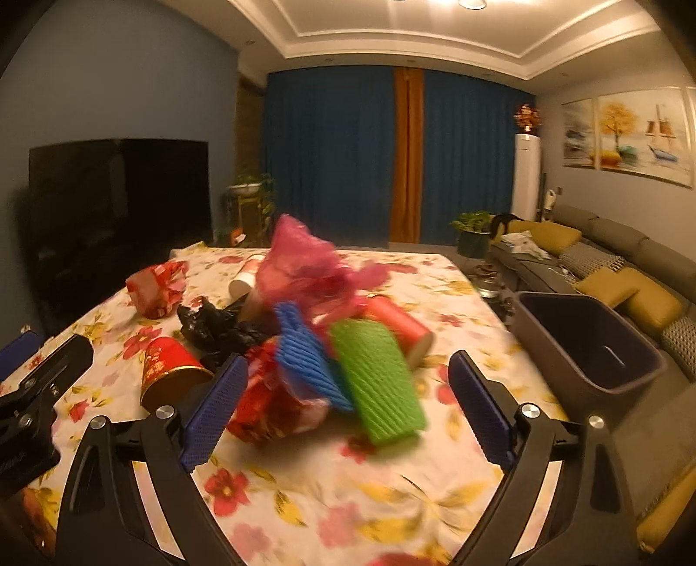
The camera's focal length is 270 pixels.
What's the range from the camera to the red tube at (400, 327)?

281 millimetres from the camera.

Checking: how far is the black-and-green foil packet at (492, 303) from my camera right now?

I can't tell, because I don't see any black-and-green foil packet.

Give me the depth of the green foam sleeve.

That's 212 millimetres.

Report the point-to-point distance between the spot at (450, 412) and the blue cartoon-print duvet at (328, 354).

I can't see the blue cartoon-print duvet here.

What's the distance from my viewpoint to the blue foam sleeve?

Estimated at 191 millimetres.

